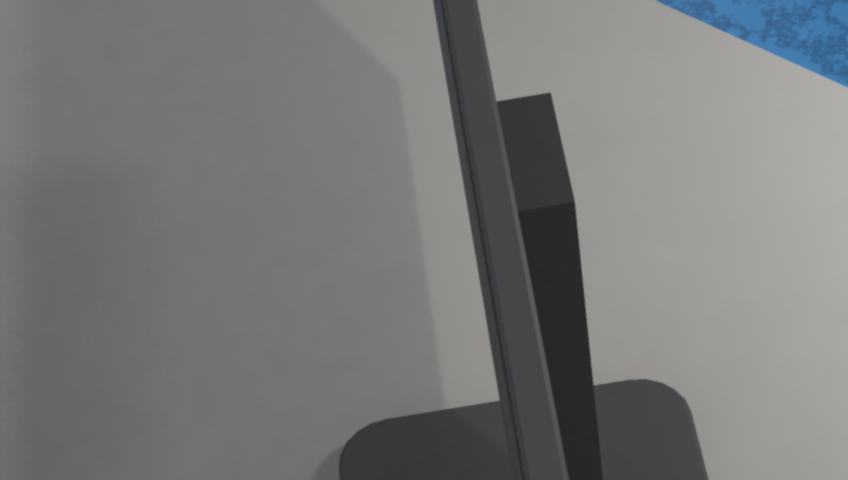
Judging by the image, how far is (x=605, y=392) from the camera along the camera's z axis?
0.942 m

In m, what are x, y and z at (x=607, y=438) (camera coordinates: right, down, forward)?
(0.086, 0.094, 0.923)

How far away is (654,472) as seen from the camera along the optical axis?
90.6 cm

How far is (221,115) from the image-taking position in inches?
44.32

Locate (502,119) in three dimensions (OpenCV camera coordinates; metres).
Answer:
(0.028, -0.042, 0.688)

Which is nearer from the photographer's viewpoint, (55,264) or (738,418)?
(738,418)

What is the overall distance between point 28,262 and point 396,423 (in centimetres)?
24.7

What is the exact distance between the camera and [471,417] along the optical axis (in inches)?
37.07

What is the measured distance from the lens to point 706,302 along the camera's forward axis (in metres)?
0.985

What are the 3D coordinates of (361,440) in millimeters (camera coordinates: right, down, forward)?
(-30, 96, 941)

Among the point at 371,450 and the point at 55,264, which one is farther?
the point at 55,264

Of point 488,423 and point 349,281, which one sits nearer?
point 488,423

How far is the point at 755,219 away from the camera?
1019mm

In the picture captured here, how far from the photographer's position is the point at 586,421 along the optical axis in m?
0.744

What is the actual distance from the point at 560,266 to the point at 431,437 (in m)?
0.275

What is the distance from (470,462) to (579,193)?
0.622 ft

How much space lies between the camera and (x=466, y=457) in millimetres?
926

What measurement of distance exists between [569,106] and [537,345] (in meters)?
0.717

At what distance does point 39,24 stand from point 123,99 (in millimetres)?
97

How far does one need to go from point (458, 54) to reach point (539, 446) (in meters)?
0.114

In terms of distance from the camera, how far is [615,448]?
0.919 meters
